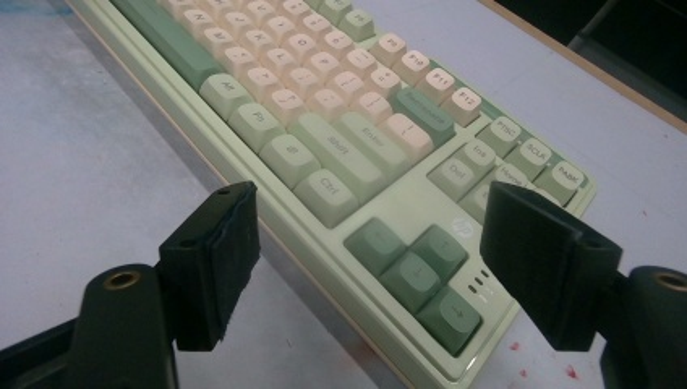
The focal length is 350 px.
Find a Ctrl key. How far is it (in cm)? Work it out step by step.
Location: (329, 200)
Edge pixels: (308, 178), (346, 216)
Apparent size = √((346 − 308)² + (216 − 178)²) = 54 px
Real size ≈ 2.2 cm
Depth = focal length × real size ÷ apparent size = 350 × 2.2 ÷ 54 = 14.3 cm
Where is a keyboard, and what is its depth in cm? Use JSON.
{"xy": [316, 109], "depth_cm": 17.3}
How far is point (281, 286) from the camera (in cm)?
14.4
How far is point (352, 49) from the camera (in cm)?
20.5
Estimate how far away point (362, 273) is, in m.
0.133
